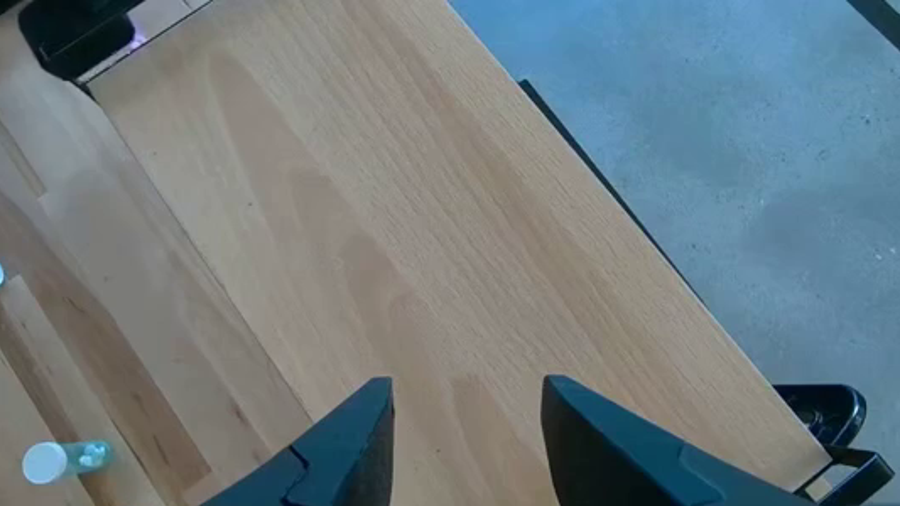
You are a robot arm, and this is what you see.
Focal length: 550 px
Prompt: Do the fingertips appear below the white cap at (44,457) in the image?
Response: no

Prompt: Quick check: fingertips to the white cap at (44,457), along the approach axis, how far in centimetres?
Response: 20.8 cm

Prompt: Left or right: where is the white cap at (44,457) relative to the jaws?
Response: left

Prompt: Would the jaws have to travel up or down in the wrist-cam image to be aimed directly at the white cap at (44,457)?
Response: down

